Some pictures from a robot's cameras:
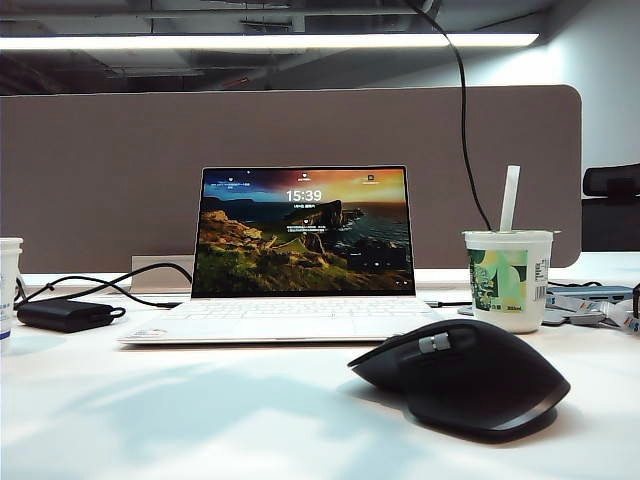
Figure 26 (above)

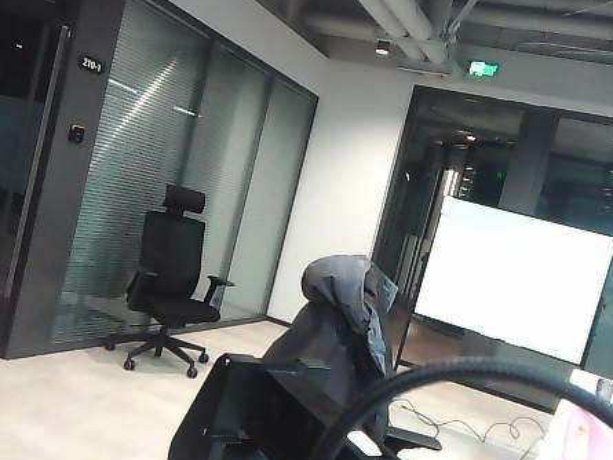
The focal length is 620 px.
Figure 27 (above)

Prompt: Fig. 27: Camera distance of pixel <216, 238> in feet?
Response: ~14.2 feet

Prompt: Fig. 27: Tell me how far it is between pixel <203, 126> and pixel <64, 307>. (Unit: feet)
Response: ~4.5 feet

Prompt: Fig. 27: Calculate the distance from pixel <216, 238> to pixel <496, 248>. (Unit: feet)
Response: ~6.7 feet

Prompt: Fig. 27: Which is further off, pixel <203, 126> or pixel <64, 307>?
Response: Pixel <203, 126>

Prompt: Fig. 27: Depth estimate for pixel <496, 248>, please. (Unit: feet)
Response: ~9.6 feet

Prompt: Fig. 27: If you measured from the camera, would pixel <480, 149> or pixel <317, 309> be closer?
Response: Pixel <317, 309>

